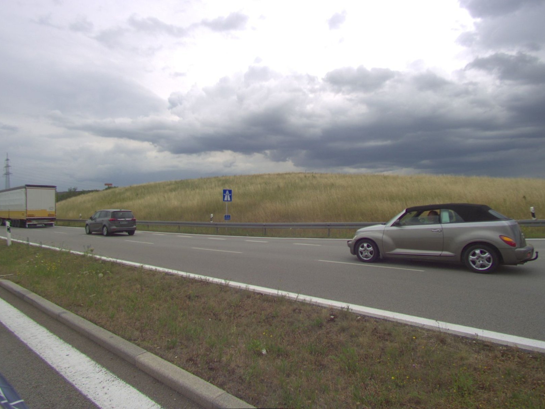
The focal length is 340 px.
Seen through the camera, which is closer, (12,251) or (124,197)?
(12,251)

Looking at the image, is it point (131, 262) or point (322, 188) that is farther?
point (322, 188)

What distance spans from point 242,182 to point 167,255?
38.7 m

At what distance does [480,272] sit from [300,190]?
2959 cm

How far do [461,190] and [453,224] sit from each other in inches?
868

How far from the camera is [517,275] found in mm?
7144

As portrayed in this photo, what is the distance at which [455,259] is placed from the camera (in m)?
7.72

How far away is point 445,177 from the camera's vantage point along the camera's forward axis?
42723 mm

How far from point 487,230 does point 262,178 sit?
45.3m

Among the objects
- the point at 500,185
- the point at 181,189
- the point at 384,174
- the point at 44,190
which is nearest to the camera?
the point at 500,185

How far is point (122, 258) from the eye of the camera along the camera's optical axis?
10413 millimetres

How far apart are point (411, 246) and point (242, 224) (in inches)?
712

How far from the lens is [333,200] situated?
28.2 m

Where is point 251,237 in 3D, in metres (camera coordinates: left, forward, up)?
(1.22, 19.62, -1.87)

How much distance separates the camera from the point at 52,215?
3204 centimetres

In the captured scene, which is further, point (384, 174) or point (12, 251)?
point (384, 174)

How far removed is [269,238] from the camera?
18.7m

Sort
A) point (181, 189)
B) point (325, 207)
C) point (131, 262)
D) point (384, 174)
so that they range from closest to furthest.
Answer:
point (131, 262) → point (325, 207) → point (384, 174) → point (181, 189)

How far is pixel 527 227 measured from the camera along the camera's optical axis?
7.01 meters

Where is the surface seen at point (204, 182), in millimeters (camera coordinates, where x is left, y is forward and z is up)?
(11355, 56262, 3643)

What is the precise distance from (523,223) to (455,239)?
1244 mm

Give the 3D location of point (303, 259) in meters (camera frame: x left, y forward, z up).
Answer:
(-0.90, 9.91, -1.54)

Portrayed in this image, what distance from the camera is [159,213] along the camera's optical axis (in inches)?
1388
